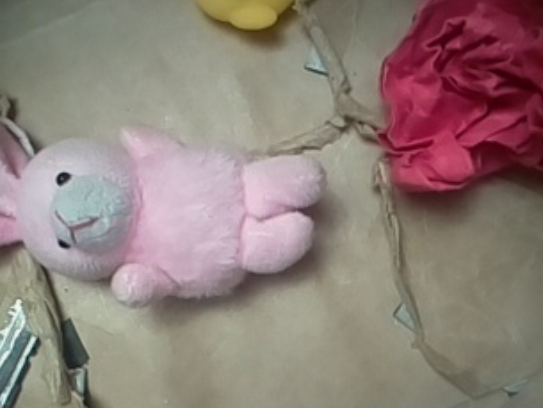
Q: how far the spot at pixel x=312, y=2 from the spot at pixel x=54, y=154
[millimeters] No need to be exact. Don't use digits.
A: eighty-eight millimetres
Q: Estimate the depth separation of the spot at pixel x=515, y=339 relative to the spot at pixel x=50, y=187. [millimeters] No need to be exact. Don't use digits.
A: twenty-six millimetres
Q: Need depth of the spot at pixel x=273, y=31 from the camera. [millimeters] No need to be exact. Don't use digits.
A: one hundred eighty-five millimetres
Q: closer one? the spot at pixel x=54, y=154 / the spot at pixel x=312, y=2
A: the spot at pixel x=54, y=154
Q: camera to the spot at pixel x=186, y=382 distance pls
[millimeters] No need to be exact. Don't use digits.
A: one hundred sixty-six millimetres
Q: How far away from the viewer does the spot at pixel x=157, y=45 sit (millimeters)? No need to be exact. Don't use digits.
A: one hundred eighty-four millimetres
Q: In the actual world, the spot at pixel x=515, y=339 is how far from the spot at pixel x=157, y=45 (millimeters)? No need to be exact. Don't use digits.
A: one hundred thirty-six millimetres
